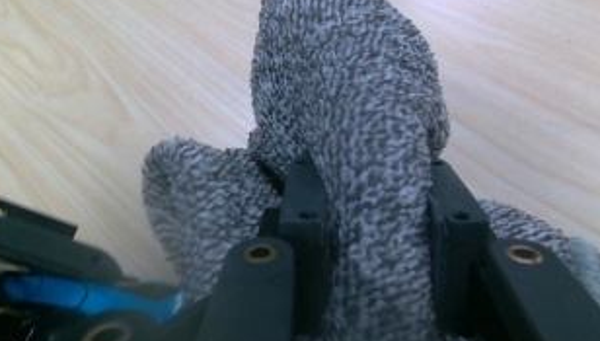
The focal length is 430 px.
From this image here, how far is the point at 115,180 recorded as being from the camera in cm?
23.8

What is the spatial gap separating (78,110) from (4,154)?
49mm

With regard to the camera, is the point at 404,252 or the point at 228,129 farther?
the point at 228,129

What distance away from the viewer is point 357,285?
74mm

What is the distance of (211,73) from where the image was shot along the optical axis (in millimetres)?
265

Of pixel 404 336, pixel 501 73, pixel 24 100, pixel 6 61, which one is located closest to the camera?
pixel 404 336

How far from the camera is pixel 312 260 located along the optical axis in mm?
73

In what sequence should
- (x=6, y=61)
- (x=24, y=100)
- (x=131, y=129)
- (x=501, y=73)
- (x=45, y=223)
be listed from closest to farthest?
(x=45, y=223)
(x=501, y=73)
(x=131, y=129)
(x=24, y=100)
(x=6, y=61)

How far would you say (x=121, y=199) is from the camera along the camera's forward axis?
0.757ft

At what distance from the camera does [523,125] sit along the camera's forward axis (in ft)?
0.678

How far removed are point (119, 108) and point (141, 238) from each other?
0.091 metres

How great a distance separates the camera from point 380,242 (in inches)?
2.93

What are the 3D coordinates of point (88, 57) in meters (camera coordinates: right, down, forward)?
(-0.142, -0.077, 0.294)

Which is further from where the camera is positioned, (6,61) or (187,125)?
(6,61)

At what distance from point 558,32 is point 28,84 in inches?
13.16

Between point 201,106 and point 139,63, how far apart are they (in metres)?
0.063

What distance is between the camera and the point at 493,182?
196 mm

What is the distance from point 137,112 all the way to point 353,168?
21.2 cm

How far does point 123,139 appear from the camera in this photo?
25.1cm

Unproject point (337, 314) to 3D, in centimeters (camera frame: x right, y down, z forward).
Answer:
(0.7, 2.5, 7.5)

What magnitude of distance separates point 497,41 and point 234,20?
0.168 metres

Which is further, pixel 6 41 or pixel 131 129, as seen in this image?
pixel 6 41

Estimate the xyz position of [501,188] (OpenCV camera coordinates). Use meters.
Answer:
(0.095, 0.008, 0.193)
